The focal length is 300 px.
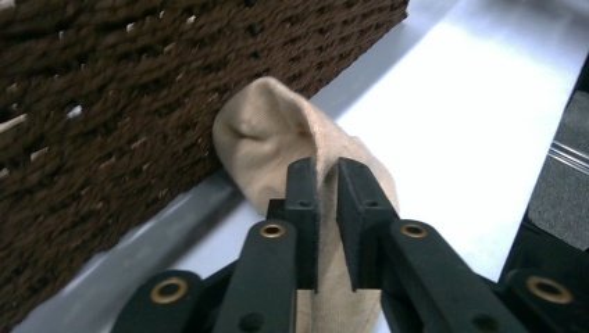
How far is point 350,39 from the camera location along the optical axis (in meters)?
0.21

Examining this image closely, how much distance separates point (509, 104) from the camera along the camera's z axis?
0.712 ft

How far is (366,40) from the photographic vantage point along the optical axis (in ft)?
0.78

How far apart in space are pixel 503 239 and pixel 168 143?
173 millimetres

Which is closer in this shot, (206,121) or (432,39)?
(206,121)

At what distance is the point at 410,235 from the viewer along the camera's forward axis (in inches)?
2.75

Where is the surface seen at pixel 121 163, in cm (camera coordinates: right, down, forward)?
(-6.8, -0.1, 11.8)

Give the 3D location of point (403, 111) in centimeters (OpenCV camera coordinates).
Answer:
(7.5, -3.8, 20.8)

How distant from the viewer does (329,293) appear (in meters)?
0.10

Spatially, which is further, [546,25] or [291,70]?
[546,25]

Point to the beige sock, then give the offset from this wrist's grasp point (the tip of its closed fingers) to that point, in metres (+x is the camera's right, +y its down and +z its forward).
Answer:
(278, 131), offset (-0.017, -0.024, 0.027)

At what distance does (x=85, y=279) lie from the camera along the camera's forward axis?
0.14 meters

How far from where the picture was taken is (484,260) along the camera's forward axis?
0.15 meters

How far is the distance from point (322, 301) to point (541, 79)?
0.847ft

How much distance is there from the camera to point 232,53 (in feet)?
0.44

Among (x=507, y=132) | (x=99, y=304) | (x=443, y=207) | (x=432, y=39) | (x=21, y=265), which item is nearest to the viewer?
(x=21, y=265)

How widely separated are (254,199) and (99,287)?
8.0 cm

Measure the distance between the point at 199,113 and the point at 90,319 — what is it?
3.95 inches
